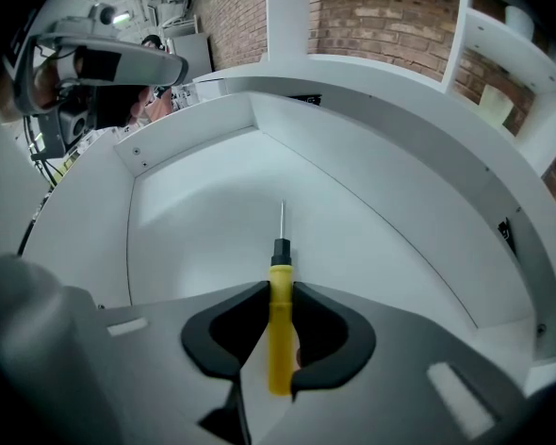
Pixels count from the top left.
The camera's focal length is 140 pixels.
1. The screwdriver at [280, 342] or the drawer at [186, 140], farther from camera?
the drawer
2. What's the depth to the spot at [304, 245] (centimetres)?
approx. 13.7 centimetres
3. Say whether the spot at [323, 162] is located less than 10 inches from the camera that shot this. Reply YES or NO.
YES
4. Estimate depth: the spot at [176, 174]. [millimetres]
approx. 212 millimetres
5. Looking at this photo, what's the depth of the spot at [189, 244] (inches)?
approx. 5.6 inches
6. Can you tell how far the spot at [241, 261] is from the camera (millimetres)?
approx. 131 millimetres
